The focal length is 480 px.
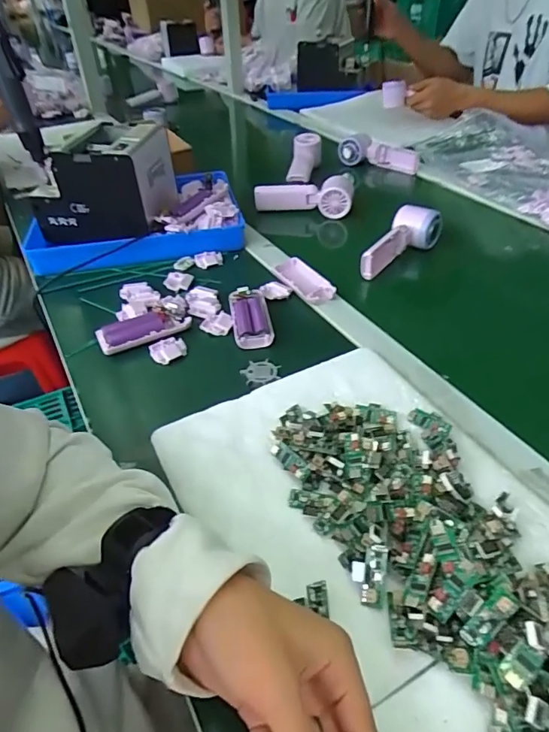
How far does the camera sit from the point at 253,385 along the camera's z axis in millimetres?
493

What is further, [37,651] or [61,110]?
[61,110]

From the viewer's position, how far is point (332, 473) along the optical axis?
380mm

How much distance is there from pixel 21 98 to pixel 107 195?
0.163 meters

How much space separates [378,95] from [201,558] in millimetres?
1240

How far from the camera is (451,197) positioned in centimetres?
91.4

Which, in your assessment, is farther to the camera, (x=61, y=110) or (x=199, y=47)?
(x=199, y=47)

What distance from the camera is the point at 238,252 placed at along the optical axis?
71.0 cm

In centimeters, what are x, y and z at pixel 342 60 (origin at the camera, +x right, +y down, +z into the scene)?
(17.7, -79.7, 124.0)

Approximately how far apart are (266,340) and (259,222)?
14.70 inches

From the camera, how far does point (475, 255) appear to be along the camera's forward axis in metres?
1.018

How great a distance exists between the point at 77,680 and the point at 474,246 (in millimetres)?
988

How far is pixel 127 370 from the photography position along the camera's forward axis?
1.705ft

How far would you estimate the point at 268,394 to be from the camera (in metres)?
0.471

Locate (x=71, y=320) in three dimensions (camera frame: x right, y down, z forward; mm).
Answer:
(-273, -61, 640)

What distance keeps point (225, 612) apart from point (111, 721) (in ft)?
0.715

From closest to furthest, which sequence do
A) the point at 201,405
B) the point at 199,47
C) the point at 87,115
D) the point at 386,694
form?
the point at 386,694, the point at 201,405, the point at 87,115, the point at 199,47

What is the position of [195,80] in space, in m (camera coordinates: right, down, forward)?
(-0.251, -0.905, 1.506)

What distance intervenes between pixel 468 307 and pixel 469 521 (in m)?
0.859

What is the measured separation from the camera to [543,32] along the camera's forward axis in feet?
3.364

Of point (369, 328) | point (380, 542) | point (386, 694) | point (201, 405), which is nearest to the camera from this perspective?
point (386, 694)

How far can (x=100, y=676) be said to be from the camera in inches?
15.12

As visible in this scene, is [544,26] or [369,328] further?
[544,26]
